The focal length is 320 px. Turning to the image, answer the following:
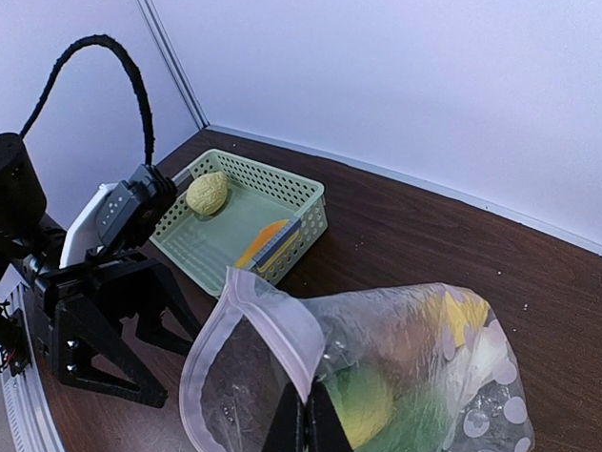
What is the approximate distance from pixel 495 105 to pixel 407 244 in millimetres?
229

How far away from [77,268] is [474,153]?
0.491 metres

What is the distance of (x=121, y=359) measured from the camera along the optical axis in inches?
5.83

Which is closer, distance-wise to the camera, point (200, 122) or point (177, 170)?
point (177, 170)

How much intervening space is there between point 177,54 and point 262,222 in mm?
595

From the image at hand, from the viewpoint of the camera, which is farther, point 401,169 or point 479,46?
point 401,169

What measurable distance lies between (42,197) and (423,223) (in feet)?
1.498

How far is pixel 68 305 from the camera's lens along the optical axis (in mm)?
142

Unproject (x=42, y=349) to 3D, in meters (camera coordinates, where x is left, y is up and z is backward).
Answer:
(0.169, -0.080, -0.153)

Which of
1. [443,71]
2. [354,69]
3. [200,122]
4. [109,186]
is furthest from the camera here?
[200,122]

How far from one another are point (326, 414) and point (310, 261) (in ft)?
1.282

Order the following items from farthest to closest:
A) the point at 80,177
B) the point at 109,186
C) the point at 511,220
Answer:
the point at 80,177
the point at 511,220
the point at 109,186

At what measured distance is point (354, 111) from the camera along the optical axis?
0.529 metres

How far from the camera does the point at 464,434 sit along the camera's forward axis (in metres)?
0.223

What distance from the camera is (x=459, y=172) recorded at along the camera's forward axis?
18.31 inches

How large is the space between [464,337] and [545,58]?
0.320 m

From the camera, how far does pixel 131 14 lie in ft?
2.143

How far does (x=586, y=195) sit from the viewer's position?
1.053ft

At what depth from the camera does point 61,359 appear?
14.5cm

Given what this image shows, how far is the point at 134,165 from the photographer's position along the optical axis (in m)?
0.850

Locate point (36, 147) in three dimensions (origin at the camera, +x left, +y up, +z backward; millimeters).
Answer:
(663, 195, -605)

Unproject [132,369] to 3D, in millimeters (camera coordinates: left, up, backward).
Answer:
(92, -79, -149)

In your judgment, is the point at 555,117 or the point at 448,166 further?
the point at 448,166
